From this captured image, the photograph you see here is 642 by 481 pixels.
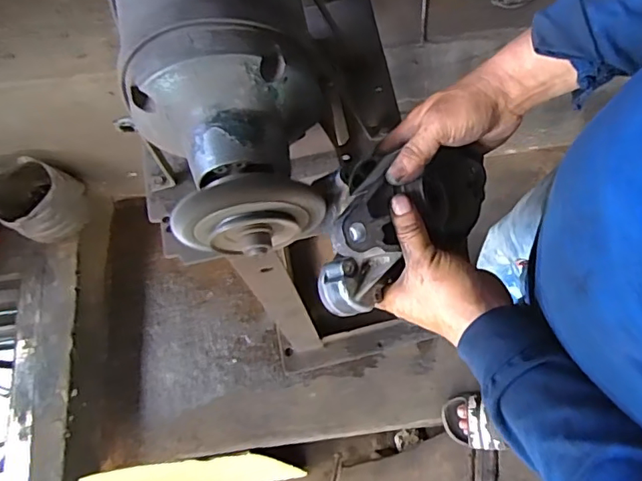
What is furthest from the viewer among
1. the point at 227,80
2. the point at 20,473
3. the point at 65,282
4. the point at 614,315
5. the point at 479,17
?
the point at 65,282

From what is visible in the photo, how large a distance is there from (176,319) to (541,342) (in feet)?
3.913

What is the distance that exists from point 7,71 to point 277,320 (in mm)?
659

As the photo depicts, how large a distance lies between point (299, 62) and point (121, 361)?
1.198 m

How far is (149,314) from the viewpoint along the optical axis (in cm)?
142.2

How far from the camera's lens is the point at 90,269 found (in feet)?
4.521

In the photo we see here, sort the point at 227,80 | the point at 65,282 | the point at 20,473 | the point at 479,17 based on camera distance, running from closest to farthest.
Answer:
the point at 227,80 → the point at 479,17 → the point at 20,473 → the point at 65,282

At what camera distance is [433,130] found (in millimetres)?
411

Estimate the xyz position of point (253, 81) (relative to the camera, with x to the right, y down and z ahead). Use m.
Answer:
(-0.049, -0.123, 0.421)

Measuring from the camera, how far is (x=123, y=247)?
4.954 ft

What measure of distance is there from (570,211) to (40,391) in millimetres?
1277

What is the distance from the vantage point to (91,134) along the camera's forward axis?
4.080ft

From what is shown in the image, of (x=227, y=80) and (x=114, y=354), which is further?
(x=114, y=354)

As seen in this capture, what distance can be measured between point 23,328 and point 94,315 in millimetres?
142

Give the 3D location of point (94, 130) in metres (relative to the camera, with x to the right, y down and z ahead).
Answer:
(-0.469, -0.235, 1.223)

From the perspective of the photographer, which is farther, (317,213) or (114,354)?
(114,354)

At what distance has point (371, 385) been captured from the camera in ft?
4.147

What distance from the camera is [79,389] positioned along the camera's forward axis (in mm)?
1334

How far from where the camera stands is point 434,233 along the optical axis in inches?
16.88

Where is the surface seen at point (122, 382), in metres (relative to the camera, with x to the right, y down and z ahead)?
(-0.492, 0.363, 1.435)

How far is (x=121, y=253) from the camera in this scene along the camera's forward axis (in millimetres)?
1497

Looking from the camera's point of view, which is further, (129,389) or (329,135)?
(129,389)

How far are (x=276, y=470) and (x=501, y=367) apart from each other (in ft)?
5.782
